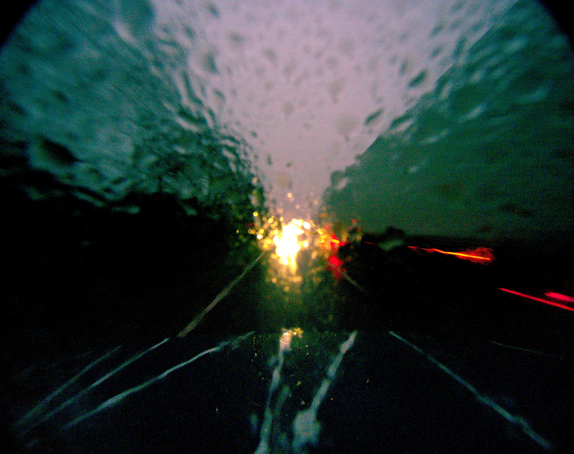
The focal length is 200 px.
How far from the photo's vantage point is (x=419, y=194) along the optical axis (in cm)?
373

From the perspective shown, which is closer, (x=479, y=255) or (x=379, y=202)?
(x=479, y=255)

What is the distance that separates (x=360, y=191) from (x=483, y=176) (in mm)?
4370

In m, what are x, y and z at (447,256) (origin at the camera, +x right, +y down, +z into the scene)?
(2.43, 0.42, 3.06)

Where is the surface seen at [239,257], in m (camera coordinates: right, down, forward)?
(-3.25, 1.86, 13.49)

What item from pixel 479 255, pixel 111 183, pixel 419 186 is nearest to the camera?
pixel 479 255

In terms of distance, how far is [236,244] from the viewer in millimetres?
21941

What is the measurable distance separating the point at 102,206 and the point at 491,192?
13619mm

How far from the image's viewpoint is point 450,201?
306 cm

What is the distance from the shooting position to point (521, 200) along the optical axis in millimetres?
2121

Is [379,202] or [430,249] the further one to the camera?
[379,202]

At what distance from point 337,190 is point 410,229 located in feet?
21.6

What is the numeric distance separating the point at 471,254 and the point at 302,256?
9.38 metres

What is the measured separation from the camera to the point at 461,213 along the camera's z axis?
9.38 ft

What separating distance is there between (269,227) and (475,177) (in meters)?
62.0

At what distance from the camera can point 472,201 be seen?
8.90 ft

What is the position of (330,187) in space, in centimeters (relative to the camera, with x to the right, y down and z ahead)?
(245, -240, 1165)

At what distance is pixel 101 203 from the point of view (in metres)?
10.2

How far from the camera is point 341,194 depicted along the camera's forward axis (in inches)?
378

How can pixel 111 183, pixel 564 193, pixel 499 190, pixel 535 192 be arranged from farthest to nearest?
pixel 111 183 > pixel 499 190 > pixel 535 192 > pixel 564 193

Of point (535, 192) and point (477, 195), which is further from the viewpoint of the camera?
point (477, 195)

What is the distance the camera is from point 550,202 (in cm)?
185

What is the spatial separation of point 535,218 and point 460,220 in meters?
0.91
